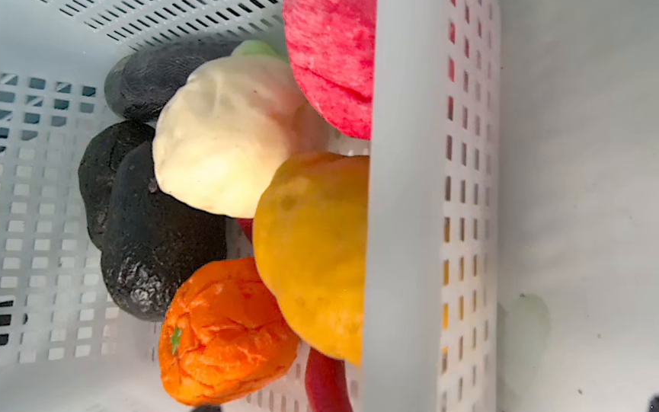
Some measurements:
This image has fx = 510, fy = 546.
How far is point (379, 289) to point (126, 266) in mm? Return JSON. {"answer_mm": 203}
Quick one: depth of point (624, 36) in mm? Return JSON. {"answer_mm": 164}
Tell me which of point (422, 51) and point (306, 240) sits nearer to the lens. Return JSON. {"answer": "point (422, 51)"}
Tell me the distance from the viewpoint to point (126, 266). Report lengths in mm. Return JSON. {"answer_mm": 282}
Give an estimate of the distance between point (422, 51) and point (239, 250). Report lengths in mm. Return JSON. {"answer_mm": 207}
